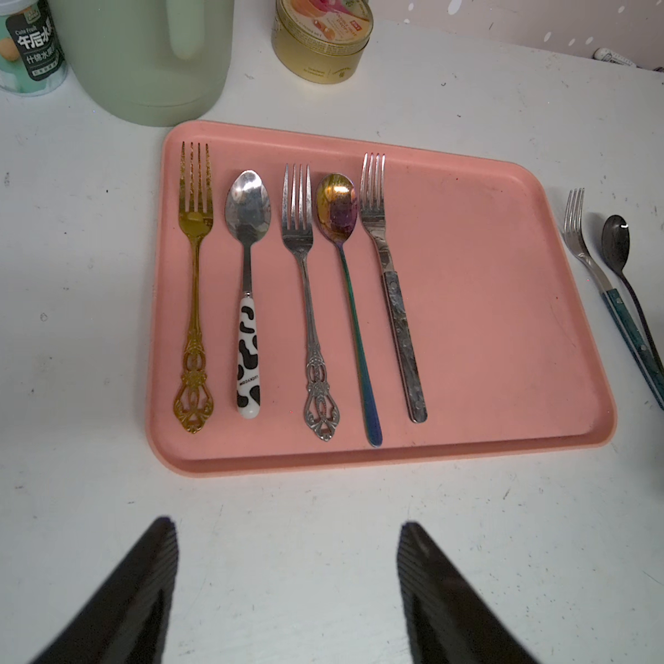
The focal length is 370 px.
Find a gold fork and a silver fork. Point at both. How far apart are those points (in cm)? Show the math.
Gold fork: pixel (192, 406), depth ≈ 24.9 cm
Silver fork: pixel (321, 409), depth ≈ 27.1 cm
Gap in the image plane ≈ 8.8 cm
Depth gap = 27.1 − 24.9 = 2.2 cm
Distance = √(gap in the image plane² + depth gap²) = √(8.8² + 2.2²) = 9.1 cm
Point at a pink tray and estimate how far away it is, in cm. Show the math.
Pixel: (516, 390)
Opposite edges: (381, 145), (381, 462)
Size in the image = 462 − 145 = 317 px
Real size ≈ 27.3 cm
Distance = focal length × real size / size in the image = 370 × 27.3 / 317 = 31.9 cm
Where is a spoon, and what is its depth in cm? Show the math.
Pixel: (247, 213)
Opposite edges: (247, 170), (247, 418)
Size in the image = 418 − 170 = 248 px
Real size ≈ 18.3 cm
Distance = focal length × real size / size in the image = 370 × 18.3 / 248 = 27.3 cm
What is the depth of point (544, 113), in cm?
45.9
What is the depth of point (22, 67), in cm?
28.2
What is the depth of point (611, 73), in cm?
52.6
